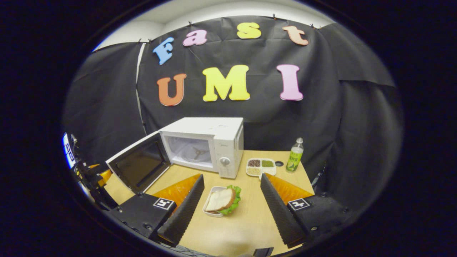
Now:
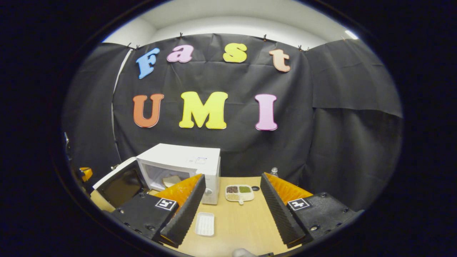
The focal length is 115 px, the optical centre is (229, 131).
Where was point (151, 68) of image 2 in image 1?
[170, 54]
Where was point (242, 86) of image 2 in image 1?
[262, 58]
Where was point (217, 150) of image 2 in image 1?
[240, 118]
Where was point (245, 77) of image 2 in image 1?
[264, 50]
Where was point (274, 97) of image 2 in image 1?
[297, 68]
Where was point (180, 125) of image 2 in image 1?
[204, 99]
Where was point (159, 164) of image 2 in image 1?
[181, 134]
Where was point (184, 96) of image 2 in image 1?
[205, 72]
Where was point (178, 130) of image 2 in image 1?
[203, 105]
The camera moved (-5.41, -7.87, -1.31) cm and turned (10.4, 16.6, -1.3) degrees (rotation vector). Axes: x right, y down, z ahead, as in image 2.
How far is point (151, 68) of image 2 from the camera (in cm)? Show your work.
Same point in image 1: (170, 54)
Lens distortion: too large to triangulate
Depth ≈ 64.0 cm
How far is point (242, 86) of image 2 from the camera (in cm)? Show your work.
Same point in image 1: (262, 58)
Lens distortion: too large to triangulate
Depth ≈ 77.3 cm
